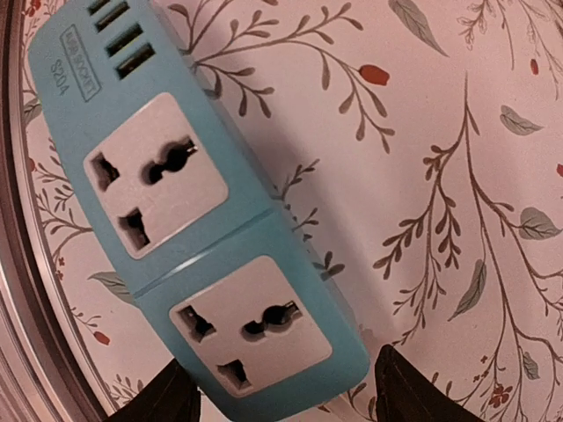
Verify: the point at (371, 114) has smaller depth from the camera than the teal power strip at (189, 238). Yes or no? no
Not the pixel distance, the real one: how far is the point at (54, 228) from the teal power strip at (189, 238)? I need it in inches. 3.3
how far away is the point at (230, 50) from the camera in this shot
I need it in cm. 9.9
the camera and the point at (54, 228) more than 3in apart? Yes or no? yes
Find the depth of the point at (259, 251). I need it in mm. 73
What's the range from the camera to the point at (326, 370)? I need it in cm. 7.6
